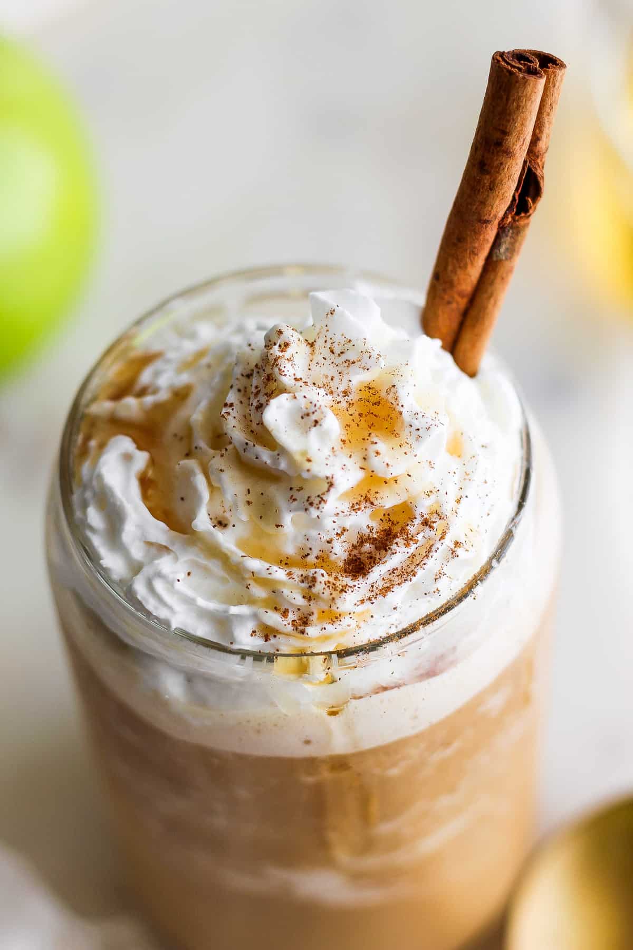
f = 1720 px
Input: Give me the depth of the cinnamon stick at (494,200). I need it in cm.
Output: 25 cm
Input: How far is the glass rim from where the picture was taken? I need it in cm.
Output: 24 cm
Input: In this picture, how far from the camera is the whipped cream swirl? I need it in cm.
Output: 25 cm
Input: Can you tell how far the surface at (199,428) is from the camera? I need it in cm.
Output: 26 cm
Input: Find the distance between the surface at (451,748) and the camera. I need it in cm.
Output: 26 cm
